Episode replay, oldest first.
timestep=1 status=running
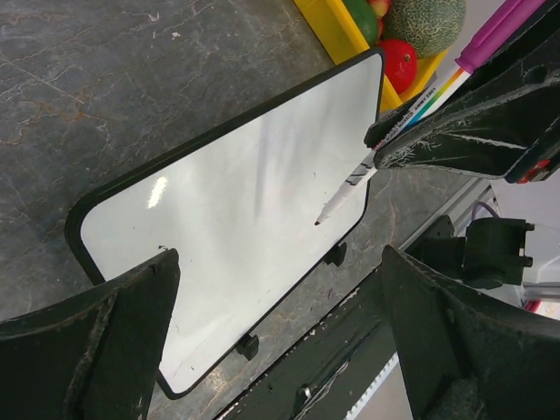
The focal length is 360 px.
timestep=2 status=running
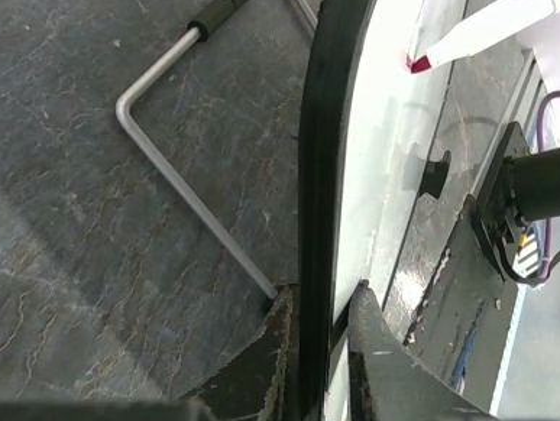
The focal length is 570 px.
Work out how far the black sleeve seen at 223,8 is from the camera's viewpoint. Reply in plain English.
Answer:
That's 10.4in.
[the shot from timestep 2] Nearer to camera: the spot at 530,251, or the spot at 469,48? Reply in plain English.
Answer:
The spot at 469,48 is closer.
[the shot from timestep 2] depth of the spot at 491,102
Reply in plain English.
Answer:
About 22.3in from the camera.
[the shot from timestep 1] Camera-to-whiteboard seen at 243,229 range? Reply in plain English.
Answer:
The whiteboard seen at 243,229 sits about 10.5in away.
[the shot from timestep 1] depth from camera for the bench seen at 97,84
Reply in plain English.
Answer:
The camera is 12.3in from the bench seen at 97,84.
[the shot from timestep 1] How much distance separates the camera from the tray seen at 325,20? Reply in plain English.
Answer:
18.1in from the camera.
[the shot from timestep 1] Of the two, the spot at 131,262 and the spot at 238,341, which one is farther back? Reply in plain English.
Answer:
That would be the spot at 238,341.
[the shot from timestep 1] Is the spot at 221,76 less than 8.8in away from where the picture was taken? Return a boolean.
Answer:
False
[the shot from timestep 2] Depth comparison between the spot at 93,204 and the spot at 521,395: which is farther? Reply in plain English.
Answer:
The spot at 521,395, I'd say.
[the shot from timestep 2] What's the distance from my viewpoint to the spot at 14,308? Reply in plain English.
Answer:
The camera is 6.8in from the spot at 14,308.
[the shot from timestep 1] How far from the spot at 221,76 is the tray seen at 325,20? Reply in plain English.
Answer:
It comes to 6.8in.
